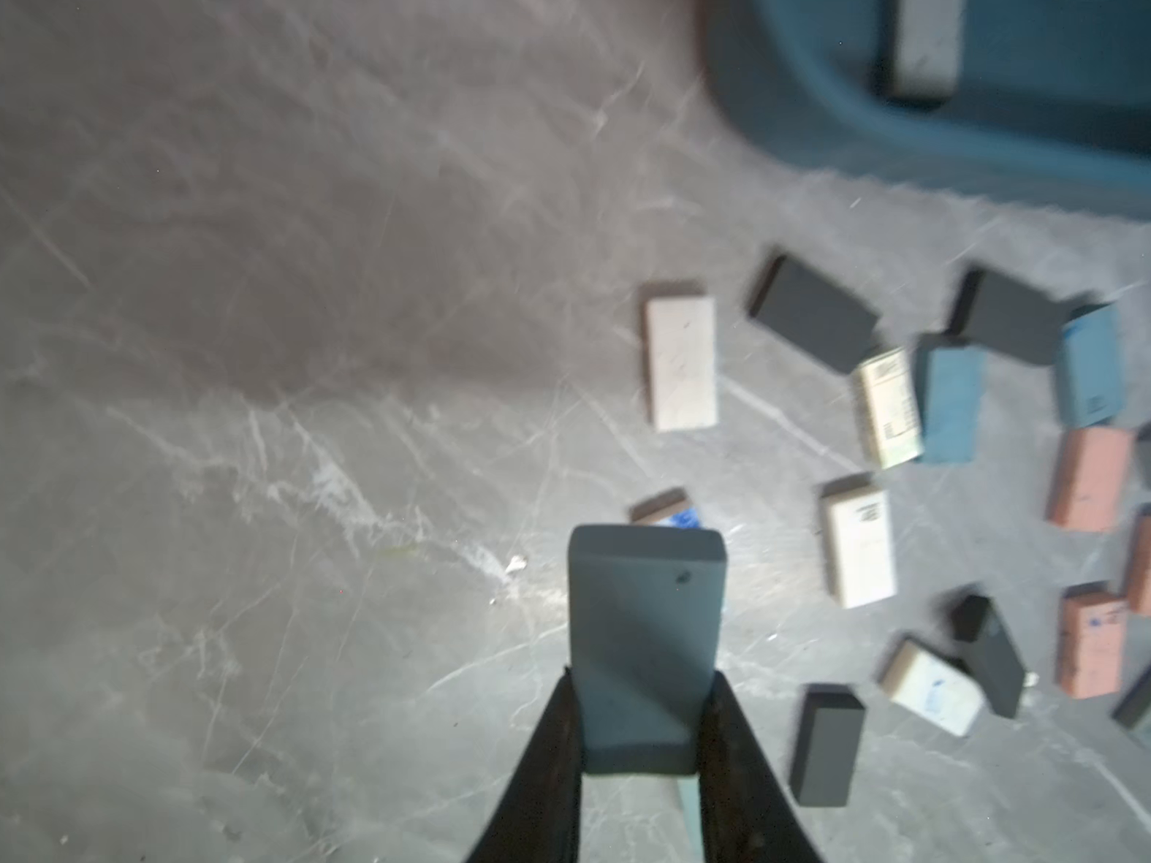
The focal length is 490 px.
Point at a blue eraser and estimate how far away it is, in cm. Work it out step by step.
Position in the image: (1091, 389)
Opposite edges: (1082, 313), (1094, 424)
Apparent size = √((1094 − 1082)² + (424 − 313)²) = 112 px
Physical size ≈ 4.5 cm
Depth = focal length × physical size ÷ apparent size = 490 × 4.5 ÷ 112 = 19.7 cm
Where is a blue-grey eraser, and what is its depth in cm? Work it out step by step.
Position in the image: (949, 365)
Opposite edges: (941, 462), (952, 343)
Apparent size = √((952 − 941)² + (462 − 343)²) = 120 px
Physical size ≈ 4.5 cm
Depth = focal length × physical size ÷ apparent size = 490 × 4.5 ÷ 120 = 18.4 cm
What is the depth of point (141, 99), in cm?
14.7
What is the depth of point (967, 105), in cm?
18.6
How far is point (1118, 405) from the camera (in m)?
0.211
